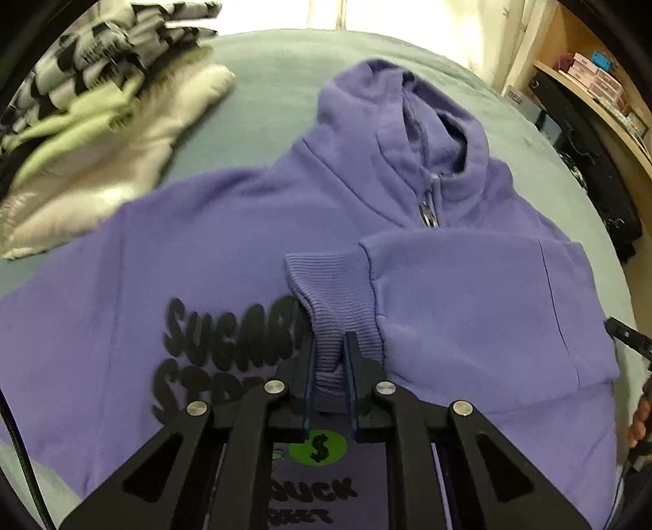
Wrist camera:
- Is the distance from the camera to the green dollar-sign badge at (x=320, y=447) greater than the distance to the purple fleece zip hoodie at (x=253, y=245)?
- no
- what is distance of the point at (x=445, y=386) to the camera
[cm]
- around 11.9 cm
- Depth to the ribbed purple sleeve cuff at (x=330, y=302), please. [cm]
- around 13.2 cm
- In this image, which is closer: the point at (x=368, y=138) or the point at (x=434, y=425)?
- the point at (x=434, y=425)
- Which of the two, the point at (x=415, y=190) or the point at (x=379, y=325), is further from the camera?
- the point at (x=415, y=190)
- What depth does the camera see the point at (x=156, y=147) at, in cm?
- around 16.3 cm
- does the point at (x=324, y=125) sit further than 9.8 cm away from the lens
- yes
